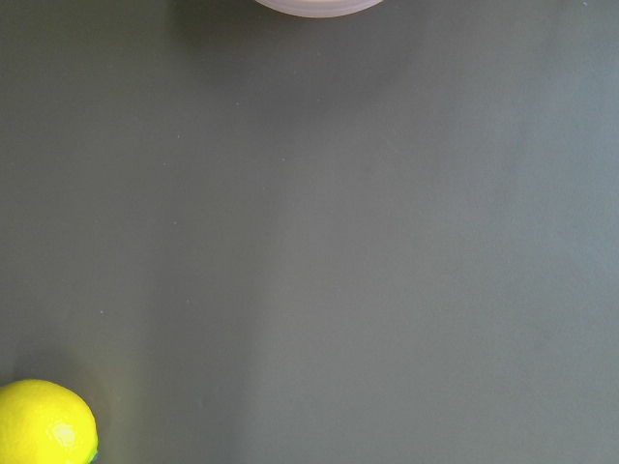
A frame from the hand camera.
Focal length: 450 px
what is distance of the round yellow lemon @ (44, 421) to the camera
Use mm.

320

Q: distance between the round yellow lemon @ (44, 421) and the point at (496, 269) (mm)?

360

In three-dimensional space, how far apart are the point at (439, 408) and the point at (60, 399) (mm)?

297

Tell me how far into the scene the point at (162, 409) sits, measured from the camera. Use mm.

371

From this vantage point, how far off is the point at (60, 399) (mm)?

338

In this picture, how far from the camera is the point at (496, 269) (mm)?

361

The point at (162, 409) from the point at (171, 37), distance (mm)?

304

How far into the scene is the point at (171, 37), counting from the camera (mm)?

358

